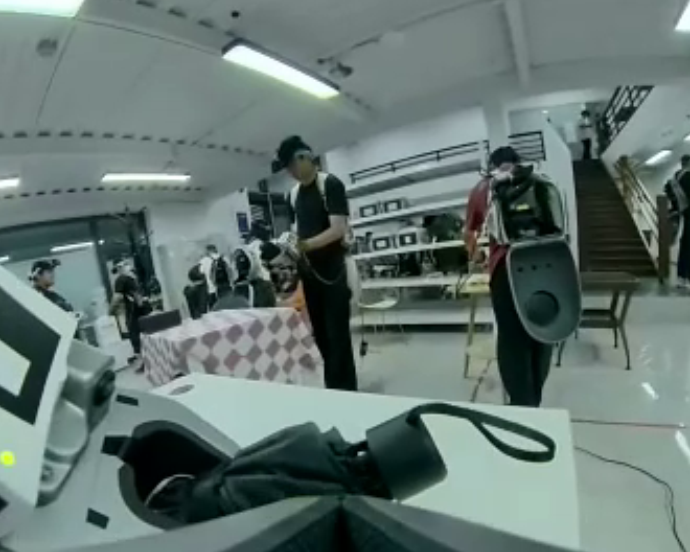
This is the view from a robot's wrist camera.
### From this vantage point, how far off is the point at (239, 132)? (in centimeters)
Roughly 390.7 centimeters

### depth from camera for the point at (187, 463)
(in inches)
Roughly 5.7 inches

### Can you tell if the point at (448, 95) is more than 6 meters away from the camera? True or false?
False

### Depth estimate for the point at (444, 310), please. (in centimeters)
Roughly 349.7 centimeters

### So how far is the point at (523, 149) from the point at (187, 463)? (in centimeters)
Roughly 875.9 centimeters

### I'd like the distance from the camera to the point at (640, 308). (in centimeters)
Roughly 279.7 centimeters

